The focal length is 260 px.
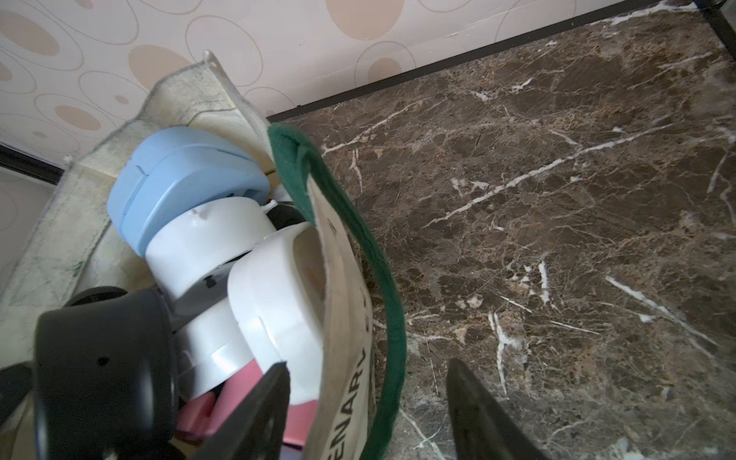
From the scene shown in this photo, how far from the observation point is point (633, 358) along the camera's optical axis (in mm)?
230

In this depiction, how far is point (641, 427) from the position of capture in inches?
8.51

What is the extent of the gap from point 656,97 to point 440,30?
27.0cm

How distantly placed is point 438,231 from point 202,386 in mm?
259

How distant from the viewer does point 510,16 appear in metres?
0.36

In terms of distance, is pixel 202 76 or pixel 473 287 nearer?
pixel 202 76

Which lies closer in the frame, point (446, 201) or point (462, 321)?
point (462, 321)

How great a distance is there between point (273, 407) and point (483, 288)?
0.26m

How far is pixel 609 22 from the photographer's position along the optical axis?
327mm

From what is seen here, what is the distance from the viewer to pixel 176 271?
15.5 centimetres

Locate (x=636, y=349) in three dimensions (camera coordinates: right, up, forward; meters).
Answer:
(0.243, -0.102, 0.231)

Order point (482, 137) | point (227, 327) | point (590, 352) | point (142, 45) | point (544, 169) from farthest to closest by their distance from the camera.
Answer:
1. point (142, 45)
2. point (482, 137)
3. point (544, 169)
4. point (590, 352)
5. point (227, 327)

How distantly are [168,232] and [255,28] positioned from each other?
1.116ft

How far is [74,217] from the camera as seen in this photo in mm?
181

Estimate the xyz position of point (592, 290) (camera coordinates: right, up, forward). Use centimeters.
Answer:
(22.3, -5.8, 25.3)

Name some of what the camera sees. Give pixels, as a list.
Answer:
- green strap handle [375, 250]

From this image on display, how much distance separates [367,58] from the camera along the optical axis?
1.354 ft

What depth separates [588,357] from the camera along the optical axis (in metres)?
0.24
